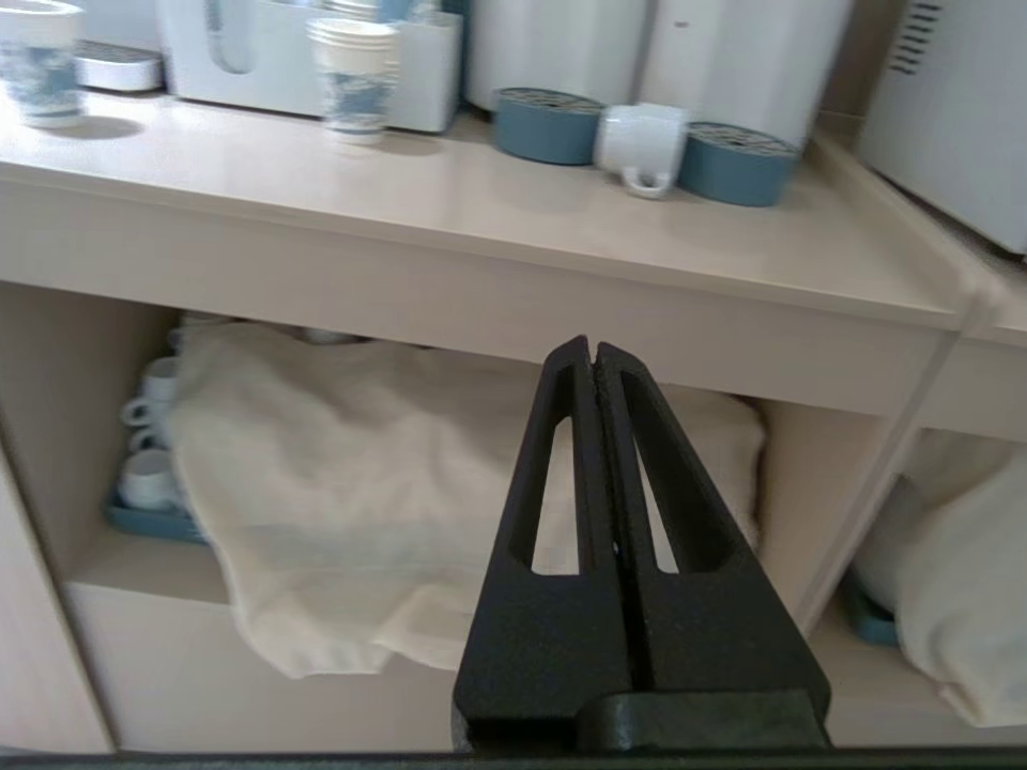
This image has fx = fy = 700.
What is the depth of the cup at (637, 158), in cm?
64.6
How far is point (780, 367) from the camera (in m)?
0.57
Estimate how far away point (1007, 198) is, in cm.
64.8
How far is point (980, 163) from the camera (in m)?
0.68
